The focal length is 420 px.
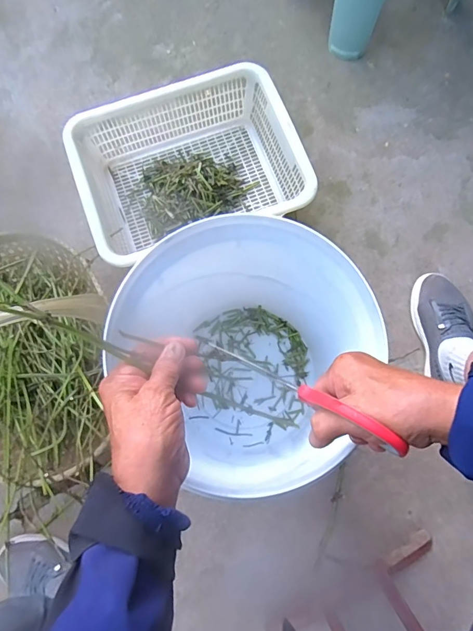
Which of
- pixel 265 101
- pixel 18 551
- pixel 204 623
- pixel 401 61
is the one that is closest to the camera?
pixel 18 551

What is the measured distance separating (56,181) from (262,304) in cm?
52.5

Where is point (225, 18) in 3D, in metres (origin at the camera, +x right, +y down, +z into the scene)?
(-0.027, -0.720, 1.010)

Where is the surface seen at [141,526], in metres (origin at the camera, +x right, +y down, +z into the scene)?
(-0.064, 0.142, 0.279)

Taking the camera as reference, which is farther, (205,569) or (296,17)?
(296,17)

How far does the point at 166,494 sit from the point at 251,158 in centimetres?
75.6

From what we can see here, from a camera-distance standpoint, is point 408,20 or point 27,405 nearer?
point 27,405

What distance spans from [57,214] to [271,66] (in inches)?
23.21

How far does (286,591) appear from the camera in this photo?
70.6cm

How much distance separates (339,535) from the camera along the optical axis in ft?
2.348

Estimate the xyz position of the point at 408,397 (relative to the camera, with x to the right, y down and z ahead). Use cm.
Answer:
(12.6, 6.0, 30.6)

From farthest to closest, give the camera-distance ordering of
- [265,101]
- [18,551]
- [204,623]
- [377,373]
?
1. [265,101]
2. [204,623]
3. [18,551]
4. [377,373]

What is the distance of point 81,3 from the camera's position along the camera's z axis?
1023 mm

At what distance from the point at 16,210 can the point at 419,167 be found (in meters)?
0.866

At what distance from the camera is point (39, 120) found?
3.088ft

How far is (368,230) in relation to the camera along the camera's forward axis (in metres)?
0.852

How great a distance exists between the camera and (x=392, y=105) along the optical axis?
0.936 meters

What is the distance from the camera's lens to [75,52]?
0.988m

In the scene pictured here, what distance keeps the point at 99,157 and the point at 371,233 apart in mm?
583

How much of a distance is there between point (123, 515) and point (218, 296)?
550mm

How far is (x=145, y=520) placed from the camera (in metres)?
0.282

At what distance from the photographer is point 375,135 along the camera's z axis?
918 mm
